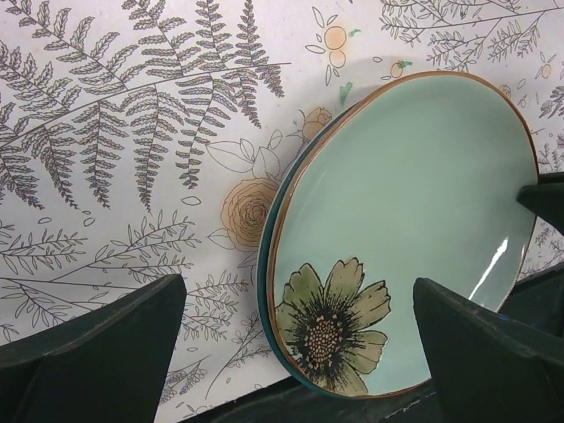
Is the teal plate seen at (401, 196) small enough across to fit a 120 mm opening? True or false?
Answer: false
